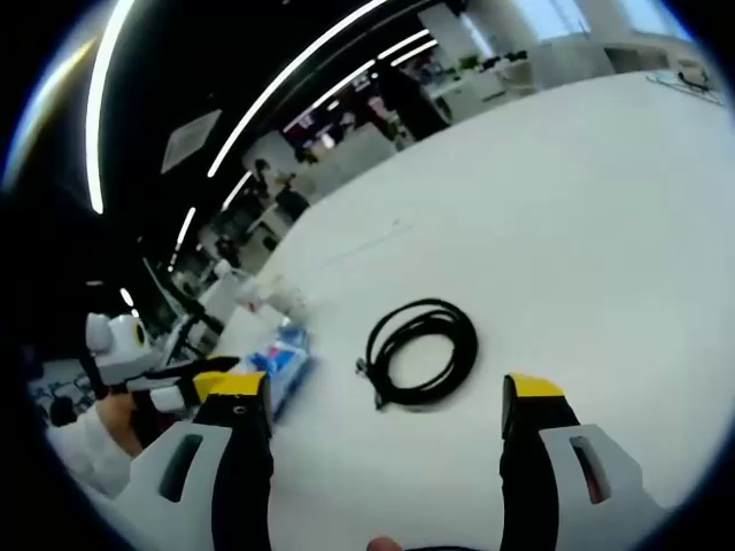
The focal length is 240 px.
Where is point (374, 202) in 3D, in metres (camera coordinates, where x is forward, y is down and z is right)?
(0.634, -0.177, -0.014)

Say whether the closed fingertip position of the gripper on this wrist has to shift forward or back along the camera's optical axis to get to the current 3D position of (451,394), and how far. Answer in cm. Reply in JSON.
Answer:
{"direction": "forward", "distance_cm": 5.3}

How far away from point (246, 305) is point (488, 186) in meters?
0.483

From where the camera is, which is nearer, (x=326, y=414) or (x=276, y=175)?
(x=326, y=414)

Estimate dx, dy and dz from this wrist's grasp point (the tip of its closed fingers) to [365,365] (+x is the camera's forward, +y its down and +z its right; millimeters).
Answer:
(115, 47, -26)

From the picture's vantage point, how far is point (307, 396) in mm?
277

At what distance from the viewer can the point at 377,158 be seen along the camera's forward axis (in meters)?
1.060

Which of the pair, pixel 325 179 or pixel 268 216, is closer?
pixel 325 179

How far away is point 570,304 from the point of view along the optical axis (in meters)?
0.162

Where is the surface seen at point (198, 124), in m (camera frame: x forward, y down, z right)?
(2.249, -2.038, -2.569)

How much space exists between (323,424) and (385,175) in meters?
0.740

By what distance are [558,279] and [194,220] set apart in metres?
5.654

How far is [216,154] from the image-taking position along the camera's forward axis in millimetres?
3609

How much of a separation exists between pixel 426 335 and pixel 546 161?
0.345m

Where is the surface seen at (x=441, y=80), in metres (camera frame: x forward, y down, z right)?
(3.192, -3.253, 1.062)

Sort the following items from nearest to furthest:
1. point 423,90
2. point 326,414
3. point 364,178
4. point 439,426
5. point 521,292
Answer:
point 439,426 → point 521,292 → point 326,414 → point 364,178 → point 423,90

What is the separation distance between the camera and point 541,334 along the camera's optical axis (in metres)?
0.166

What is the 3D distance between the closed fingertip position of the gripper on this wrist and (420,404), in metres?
0.093

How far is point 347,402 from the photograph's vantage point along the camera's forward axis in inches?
9.33

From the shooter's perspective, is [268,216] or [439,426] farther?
[268,216]

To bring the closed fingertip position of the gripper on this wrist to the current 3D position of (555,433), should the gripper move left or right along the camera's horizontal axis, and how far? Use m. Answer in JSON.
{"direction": "right", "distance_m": 0.044}

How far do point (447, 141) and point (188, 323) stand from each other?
1032 millimetres

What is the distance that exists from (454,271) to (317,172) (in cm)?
111.4

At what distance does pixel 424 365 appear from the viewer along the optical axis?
21.9cm

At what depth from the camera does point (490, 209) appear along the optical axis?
1.049ft

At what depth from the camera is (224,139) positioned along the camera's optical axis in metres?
3.486

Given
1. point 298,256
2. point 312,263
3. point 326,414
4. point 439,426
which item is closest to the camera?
point 439,426
